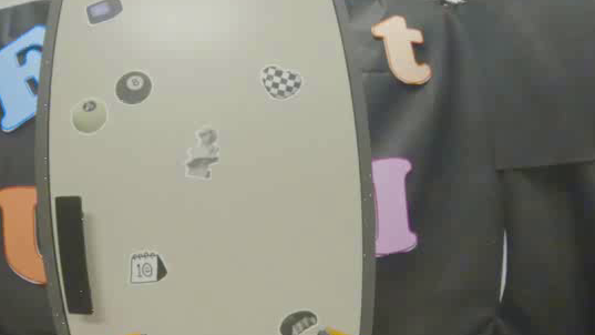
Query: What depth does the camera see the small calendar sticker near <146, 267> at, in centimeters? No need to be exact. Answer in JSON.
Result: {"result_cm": 35}
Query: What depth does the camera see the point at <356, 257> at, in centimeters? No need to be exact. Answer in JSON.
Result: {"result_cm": 40}
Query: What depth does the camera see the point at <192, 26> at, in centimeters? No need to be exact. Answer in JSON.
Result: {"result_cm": 39}
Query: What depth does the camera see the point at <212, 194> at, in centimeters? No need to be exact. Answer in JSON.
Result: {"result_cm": 38}
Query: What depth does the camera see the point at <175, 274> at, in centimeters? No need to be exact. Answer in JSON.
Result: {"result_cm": 36}
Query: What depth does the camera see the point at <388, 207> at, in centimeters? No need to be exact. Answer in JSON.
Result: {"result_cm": 111}
